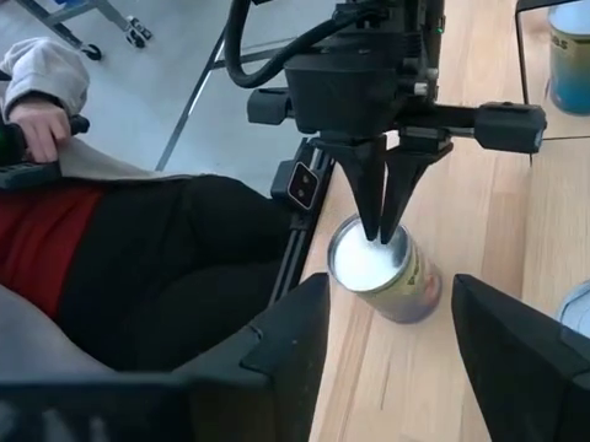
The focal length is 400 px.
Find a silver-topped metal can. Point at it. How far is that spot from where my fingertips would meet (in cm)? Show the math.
Where the fingertips would meet: pixel (393, 288), depth: about 10.9 cm
Silver-topped metal can: pixel (385, 271), depth: about 28.5 cm
Forward = object depth - fingertip depth = 28.5 - 10.9 = 17.6 cm
Right of the fingertips: about 1.1 cm
Down from the fingertips: about 1.8 cm
Distance = sqrt(forward^2 + right^2 + down^2) = sqrt(17.6^2 + 1.1^2 + 1.8^2) = 17.7 cm
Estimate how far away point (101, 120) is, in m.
2.214
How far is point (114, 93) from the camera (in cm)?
232.0
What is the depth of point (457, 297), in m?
0.100
